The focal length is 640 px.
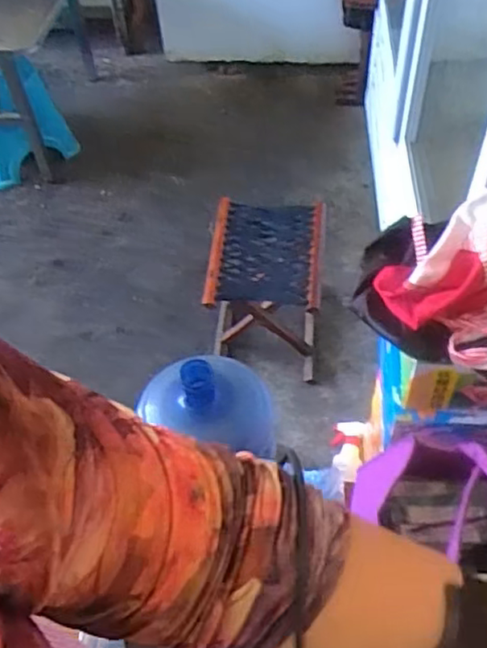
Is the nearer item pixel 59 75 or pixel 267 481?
pixel 267 481

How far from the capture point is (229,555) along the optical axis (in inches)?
12.59

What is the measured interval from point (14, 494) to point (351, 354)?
1.379m

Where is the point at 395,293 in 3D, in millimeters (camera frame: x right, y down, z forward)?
(178, -36, 746)

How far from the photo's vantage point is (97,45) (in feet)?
7.097

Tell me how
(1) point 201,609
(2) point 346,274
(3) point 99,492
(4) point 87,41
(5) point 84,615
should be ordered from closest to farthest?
(3) point 99,492 → (5) point 84,615 → (1) point 201,609 → (2) point 346,274 → (4) point 87,41

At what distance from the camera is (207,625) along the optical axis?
1.068 feet

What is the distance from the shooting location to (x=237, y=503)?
12.82 inches

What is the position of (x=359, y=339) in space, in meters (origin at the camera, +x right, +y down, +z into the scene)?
(0.291, 0.038, 1.604)

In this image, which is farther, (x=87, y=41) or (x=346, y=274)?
(x=87, y=41)

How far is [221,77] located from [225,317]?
3.425ft

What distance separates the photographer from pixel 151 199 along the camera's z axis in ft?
6.330

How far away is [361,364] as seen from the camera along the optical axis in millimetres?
1554

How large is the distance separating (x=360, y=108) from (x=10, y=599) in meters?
2.189

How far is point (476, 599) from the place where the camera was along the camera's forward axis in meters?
0.345

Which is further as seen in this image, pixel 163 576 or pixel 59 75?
pixel 59 75

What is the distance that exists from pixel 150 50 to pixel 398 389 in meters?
1.739

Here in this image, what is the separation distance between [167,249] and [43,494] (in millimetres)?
1570

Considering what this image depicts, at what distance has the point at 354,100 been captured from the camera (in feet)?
7.208

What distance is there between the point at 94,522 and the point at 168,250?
5.109ft

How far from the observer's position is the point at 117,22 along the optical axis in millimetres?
2184

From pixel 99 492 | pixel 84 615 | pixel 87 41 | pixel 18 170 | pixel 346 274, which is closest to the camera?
pixel 99 492

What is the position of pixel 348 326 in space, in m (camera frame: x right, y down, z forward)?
(0.280, 0.005, 1.712)
